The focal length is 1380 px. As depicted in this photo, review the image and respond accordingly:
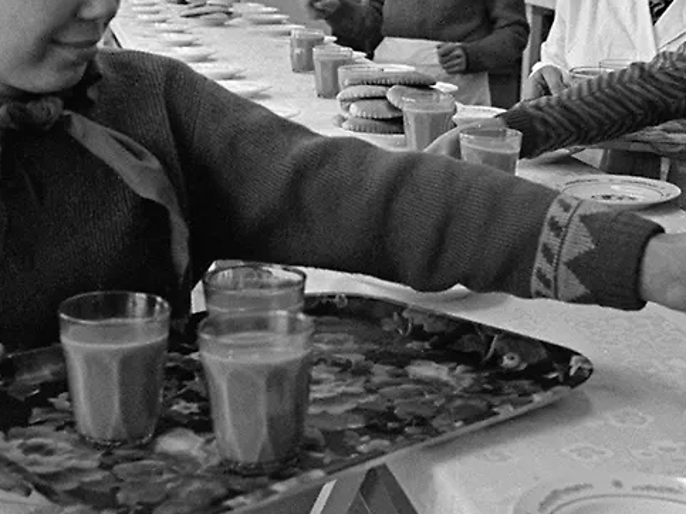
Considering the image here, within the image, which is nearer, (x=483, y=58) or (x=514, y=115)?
(x=514, y=115)

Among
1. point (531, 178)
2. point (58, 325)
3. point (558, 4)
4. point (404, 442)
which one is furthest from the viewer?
point (558, 4)

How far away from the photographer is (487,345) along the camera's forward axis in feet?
4.50

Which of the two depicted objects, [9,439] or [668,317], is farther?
[668,317]

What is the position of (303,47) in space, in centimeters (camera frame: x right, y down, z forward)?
(-10, -55, 359)

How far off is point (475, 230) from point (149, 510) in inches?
20.8

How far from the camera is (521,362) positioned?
52.8 inches

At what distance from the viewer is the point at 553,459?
1171mm

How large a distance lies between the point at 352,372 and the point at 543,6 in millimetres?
6162

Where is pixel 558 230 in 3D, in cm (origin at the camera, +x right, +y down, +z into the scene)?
(22, -3, 139)

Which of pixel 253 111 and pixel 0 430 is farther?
pixel 253 111

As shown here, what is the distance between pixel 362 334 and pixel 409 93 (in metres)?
1.29

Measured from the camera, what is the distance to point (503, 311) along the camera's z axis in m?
1.60

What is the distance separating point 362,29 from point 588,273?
3567 mm

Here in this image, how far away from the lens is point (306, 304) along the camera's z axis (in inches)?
59.3

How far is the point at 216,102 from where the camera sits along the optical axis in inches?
59.2

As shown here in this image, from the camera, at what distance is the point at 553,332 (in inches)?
60.7

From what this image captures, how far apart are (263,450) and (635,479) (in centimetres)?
29

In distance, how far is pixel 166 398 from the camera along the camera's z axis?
4.15 ft

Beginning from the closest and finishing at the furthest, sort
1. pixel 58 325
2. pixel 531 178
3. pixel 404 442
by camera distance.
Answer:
pixel 404 442, pixel 58 325, pixel 531 178

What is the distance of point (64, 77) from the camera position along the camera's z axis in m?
1.34

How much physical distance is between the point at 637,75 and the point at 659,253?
122 centimetres

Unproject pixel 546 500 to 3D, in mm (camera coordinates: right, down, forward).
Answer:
(154, 184, 1052)
